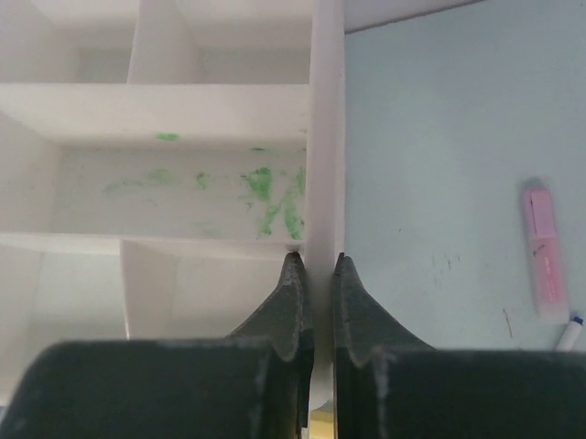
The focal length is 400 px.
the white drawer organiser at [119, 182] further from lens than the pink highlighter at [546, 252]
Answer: No.
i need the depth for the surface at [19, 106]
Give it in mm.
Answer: 191
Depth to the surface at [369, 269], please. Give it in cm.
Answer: 36.7
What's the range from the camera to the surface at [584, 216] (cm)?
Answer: 32.6
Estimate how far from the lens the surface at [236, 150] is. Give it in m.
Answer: 0.200
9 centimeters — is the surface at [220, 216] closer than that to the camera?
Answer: No.
